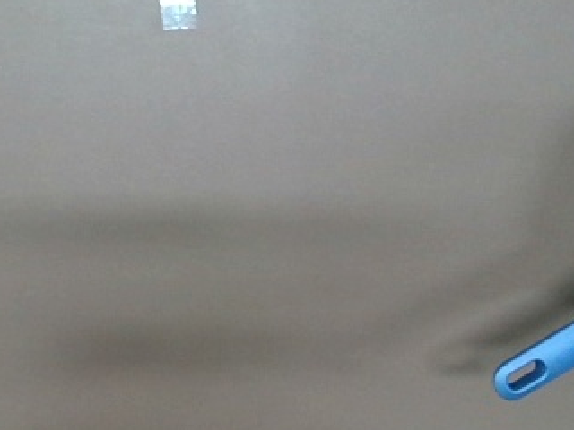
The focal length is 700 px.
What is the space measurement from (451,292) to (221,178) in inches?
8.22

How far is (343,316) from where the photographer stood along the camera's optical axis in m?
0.574

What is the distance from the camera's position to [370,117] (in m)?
0.545

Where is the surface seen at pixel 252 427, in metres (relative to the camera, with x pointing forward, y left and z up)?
(0.583, 0.030, -0.182)

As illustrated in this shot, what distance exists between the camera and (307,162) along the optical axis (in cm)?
54.5

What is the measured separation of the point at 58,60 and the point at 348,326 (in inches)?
12.12

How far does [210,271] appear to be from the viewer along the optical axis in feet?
1.810

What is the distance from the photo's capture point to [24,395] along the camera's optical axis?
551 mm

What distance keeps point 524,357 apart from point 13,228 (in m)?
0.387

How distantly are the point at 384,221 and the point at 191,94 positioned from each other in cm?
18.0

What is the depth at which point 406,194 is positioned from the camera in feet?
1.839

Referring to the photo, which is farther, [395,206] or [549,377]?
[395,206]

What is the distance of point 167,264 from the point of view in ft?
1.791

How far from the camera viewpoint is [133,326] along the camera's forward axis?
55.2 centimetres

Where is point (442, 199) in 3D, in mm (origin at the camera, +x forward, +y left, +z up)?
(565, -119, 10)

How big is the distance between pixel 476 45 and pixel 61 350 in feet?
1.303

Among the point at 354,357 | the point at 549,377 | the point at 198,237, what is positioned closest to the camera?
the point at 549,377

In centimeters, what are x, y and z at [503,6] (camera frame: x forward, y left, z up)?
(54.3, -15.3, 14.9)

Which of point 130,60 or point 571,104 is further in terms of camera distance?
point 571,104

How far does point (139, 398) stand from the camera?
1.852 feet

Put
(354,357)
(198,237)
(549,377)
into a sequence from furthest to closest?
1. (354,357)
2. (198,237)
3. (549,377)

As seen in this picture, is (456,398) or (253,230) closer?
(253,230)

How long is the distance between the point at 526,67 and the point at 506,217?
113 mm
